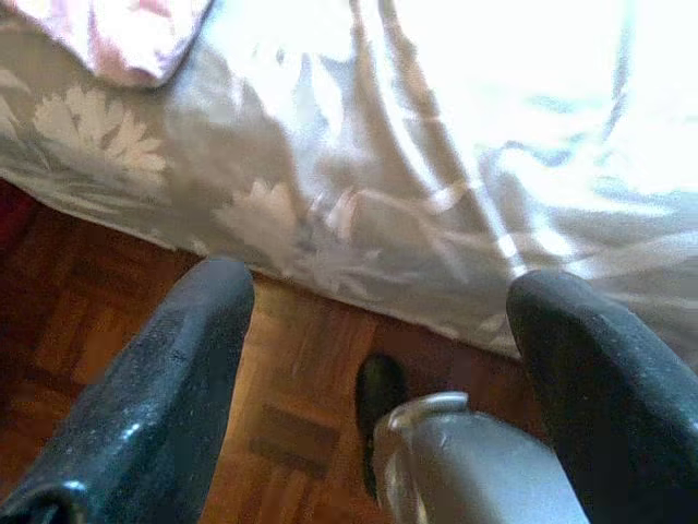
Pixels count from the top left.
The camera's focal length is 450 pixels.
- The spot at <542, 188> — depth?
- 9.9 in
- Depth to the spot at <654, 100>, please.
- 9.8 in
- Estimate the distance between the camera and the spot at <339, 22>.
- 10.6 in
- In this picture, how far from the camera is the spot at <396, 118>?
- 10.1 in
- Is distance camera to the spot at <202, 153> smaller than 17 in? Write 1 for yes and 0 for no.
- 1
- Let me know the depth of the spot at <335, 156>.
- 10.6 in
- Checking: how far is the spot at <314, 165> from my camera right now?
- 10.8 in
